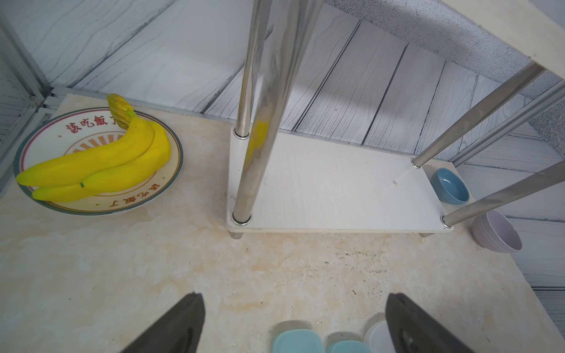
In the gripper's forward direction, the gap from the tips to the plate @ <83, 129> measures 26.6 centimetres.
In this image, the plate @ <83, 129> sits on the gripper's left.
